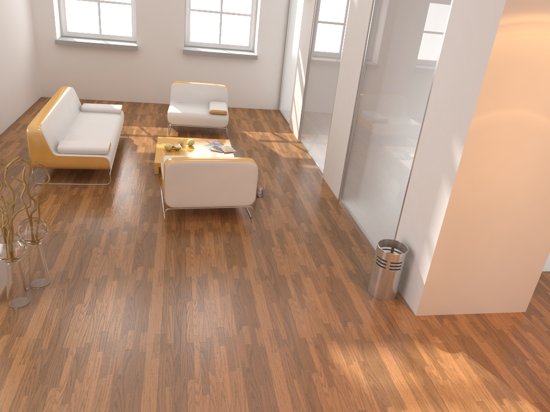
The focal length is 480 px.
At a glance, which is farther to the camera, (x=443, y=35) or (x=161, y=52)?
(x=161, y=52)

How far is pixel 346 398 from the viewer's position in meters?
2.97

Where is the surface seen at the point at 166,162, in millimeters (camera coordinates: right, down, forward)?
(-1031, -417, 4538)

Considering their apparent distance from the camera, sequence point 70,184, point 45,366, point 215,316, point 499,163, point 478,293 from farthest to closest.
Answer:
point 70,184 > point 478,293 > point 215,316 > point 499,163 > point 45,366

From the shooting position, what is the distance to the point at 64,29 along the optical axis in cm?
830

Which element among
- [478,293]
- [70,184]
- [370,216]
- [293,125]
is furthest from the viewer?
[293,125]

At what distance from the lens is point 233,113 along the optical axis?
8703 millimetres

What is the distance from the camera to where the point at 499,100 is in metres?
3.08

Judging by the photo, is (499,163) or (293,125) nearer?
(499,163)

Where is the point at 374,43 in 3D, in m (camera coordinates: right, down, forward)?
(0.99, -1.61, 4.73)

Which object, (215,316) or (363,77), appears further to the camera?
(363,77)

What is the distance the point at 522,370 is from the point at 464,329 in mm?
488

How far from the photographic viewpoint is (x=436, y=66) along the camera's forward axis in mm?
3562

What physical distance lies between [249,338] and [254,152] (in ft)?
13.0

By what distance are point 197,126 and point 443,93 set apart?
449 cm

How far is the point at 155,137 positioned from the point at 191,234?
293 cm

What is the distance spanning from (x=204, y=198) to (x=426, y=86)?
2.30 metres

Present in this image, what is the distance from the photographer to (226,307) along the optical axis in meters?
3.66

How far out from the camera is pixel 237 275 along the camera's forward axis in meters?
4.06

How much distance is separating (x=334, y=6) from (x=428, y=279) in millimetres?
3885

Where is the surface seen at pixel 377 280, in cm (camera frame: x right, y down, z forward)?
(84, 61, 390)

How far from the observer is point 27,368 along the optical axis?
9.60 ft

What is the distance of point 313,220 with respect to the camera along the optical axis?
5.14 metres
